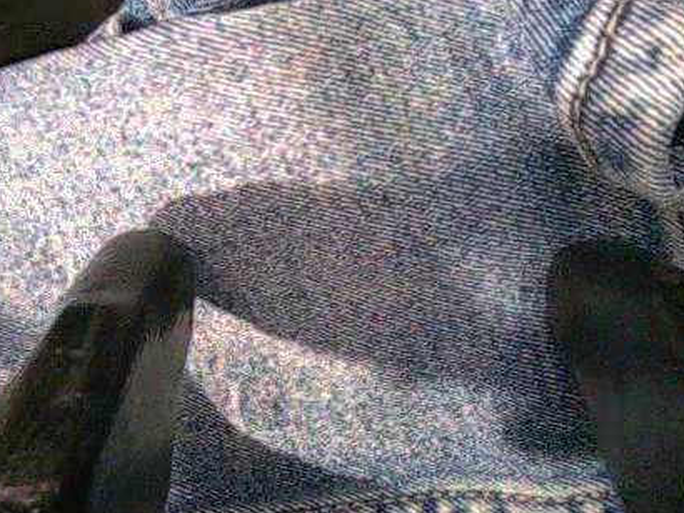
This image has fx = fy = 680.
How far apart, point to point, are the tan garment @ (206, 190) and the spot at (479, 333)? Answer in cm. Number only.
not in frame

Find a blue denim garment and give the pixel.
(356, 94)

